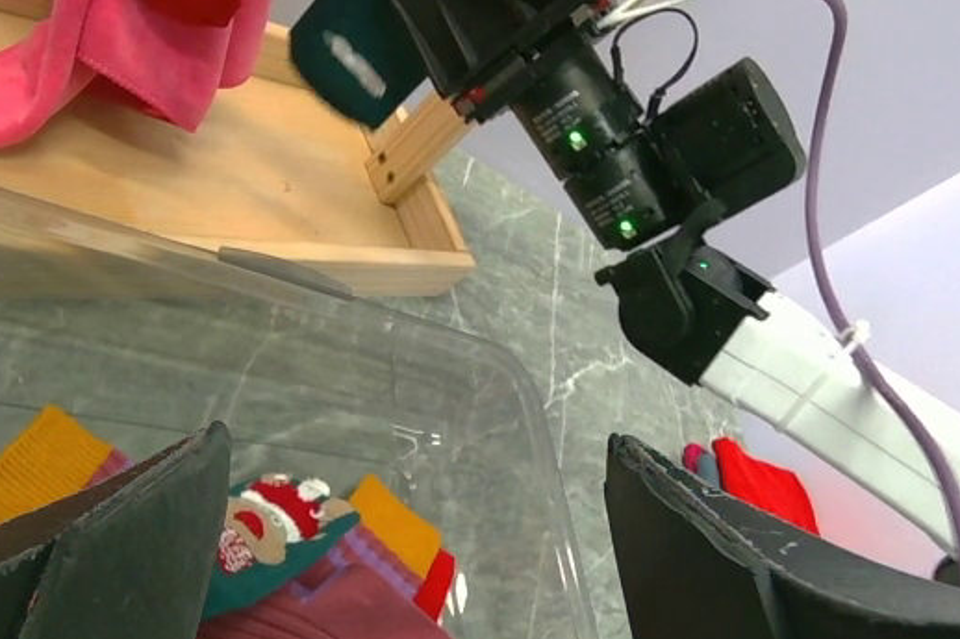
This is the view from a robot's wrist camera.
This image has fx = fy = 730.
Suppose the image were accidentally flipped top-to-bottom. On which side of centre would the pink sock located at 158,63 then be, left or right?
(A) left (B) right
(A)
For the pink sock located at 158,63 to be kept by the crop, which half of the frame should be trimmed off, left or right?
(A) left (B) right
(B)
